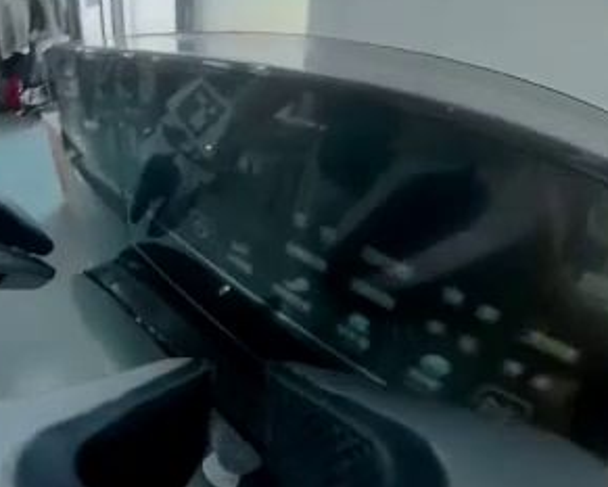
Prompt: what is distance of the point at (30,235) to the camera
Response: 0.23 m

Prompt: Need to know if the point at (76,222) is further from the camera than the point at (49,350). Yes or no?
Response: yes

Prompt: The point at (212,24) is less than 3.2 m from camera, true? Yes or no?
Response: yes

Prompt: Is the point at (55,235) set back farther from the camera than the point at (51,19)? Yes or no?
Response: no

